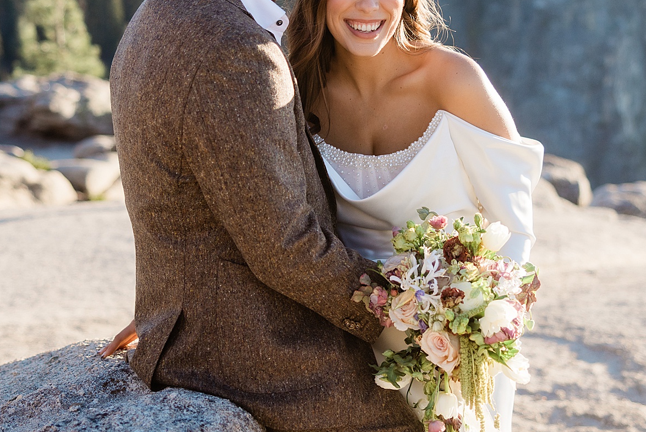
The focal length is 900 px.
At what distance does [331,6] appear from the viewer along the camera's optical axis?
2993mm

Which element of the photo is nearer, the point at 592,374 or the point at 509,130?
the point at 509,130

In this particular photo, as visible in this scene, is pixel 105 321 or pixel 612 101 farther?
pixel 612 101

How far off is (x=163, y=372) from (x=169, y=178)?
0.60 meters

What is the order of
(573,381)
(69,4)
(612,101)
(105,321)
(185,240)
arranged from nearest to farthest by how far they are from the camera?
1. (185,240)
2. (573,381)
3. (105,321)
4. (69,4)
5. (612,101)

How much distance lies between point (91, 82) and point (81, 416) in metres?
21.4

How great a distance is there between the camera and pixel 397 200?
2931mm

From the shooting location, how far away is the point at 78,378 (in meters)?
2.83

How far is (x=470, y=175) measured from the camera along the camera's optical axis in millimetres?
3055

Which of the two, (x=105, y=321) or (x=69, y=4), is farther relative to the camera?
(x=69, y=4)

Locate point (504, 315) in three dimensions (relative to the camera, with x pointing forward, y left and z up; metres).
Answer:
(2.33, -0.47, -0.25)

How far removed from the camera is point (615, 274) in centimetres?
828

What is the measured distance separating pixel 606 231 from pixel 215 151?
8.65m

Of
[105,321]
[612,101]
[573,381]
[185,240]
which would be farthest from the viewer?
[612,101]

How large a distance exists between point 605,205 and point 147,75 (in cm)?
1459

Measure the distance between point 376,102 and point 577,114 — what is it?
71.1m

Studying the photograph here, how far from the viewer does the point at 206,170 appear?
2250 mm

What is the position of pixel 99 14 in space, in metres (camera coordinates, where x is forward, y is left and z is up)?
(57.32, 14.10, 12.80)

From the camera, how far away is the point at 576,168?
66.0 feet

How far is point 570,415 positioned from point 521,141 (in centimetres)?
284

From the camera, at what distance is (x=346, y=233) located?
3.02 m

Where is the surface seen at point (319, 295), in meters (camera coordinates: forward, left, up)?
(2.39, 0.01, -0.21)

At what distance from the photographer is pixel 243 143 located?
220cm
